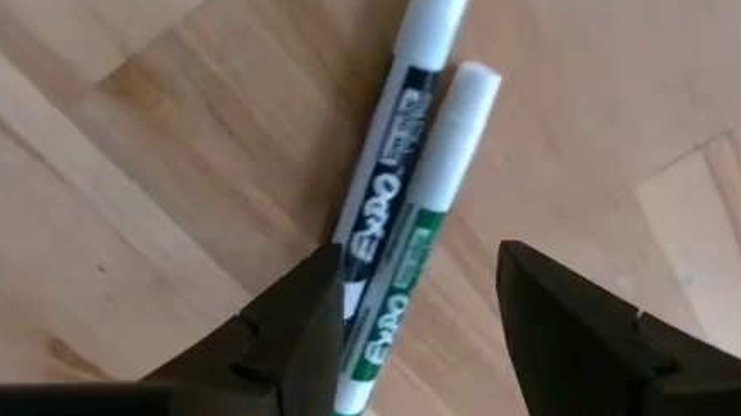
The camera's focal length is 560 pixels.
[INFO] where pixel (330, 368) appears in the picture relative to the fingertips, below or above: below
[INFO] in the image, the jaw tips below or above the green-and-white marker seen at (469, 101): below
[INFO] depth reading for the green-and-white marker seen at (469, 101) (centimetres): 11
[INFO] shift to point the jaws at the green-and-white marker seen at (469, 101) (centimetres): right: 1 and up: 3
